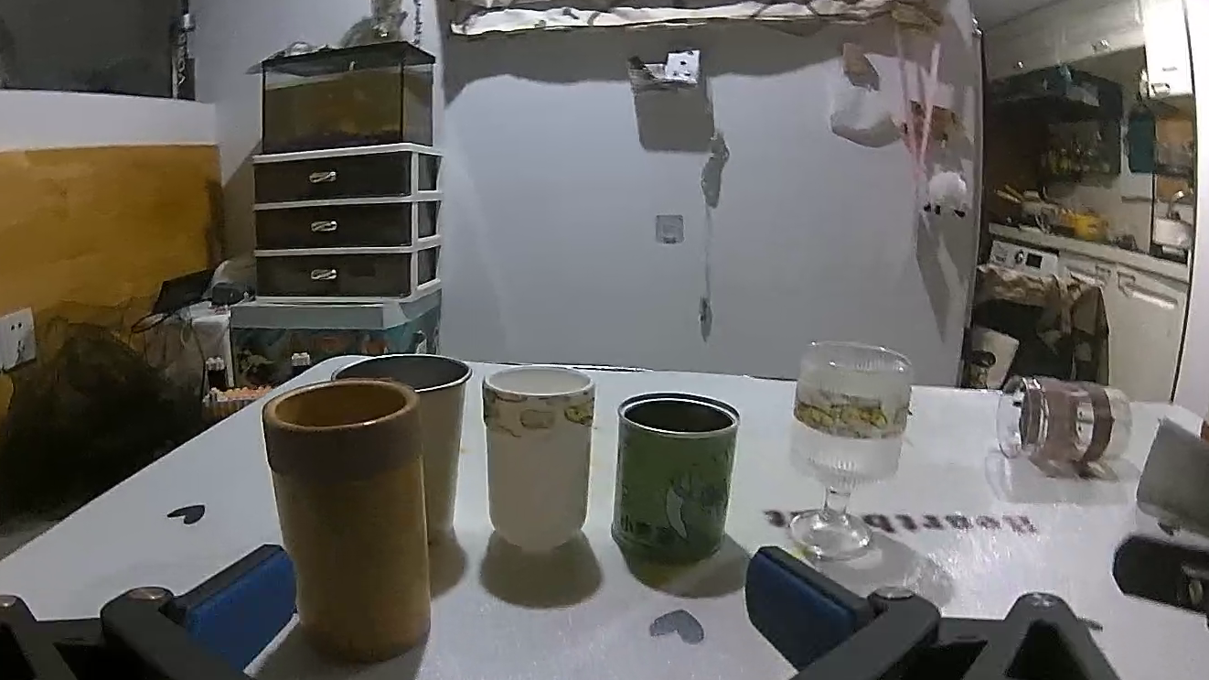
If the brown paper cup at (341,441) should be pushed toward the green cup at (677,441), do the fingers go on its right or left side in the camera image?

left

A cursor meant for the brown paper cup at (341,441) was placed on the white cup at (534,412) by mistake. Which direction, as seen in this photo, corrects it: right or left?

left

